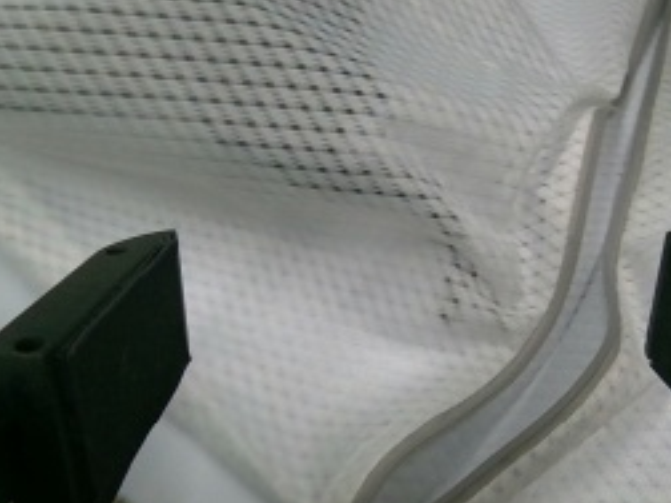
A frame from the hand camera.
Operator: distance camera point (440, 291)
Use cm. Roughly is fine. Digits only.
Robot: 21
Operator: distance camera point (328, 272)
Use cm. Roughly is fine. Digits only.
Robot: 22
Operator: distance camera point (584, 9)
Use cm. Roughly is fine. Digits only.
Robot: 28
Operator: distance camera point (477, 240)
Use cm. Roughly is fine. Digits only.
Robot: 22
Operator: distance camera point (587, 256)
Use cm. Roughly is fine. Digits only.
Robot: 22
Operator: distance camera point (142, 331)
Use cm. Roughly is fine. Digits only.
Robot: 9
